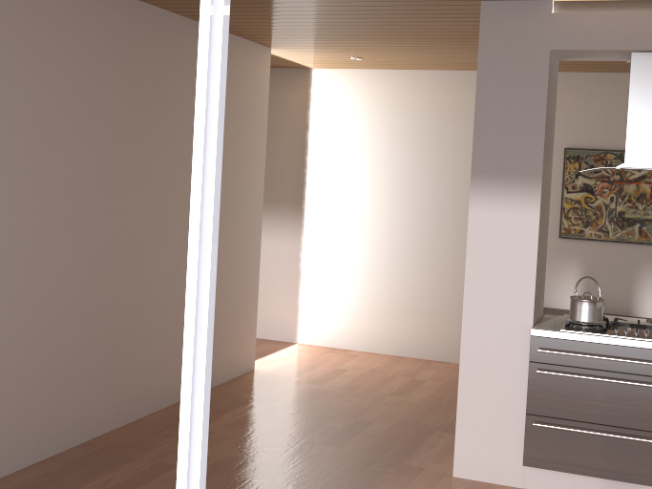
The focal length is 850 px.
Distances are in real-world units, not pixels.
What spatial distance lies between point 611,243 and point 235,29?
3671 mm

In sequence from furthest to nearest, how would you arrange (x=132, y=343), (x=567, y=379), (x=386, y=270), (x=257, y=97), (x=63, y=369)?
(x=386, y=270) > (x=257, y=97) > (x=132, y=343) > (x=63, y=369) > (x=567, y=379)

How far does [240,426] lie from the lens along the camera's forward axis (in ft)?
18.6

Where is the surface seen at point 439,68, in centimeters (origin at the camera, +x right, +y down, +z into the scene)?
(103, -160, 760)

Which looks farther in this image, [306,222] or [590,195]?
[306,222]

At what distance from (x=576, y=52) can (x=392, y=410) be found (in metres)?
2.93

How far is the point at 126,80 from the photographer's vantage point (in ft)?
17.3

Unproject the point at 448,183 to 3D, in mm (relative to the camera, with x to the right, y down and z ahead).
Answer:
(1131, -561, 7765)

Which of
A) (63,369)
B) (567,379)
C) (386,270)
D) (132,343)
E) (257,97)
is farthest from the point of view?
(386,270)

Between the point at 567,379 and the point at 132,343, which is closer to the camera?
the point at 567,379

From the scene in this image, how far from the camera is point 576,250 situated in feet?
24.1

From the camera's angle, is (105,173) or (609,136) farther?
(609,136)

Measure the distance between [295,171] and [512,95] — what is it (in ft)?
13.0

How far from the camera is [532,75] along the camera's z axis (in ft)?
14.9

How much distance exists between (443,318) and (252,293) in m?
1.88

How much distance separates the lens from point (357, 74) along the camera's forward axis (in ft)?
26.4

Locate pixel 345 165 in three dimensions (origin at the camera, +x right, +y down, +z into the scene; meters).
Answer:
(0.19, -0.76, 8.14)

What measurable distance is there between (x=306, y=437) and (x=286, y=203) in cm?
336

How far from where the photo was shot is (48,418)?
492 cm

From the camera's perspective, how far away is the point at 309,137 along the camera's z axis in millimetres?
8268

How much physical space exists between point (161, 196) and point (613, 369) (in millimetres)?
3097

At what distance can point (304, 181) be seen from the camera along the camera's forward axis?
8.32 meters

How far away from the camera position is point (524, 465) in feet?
15.2
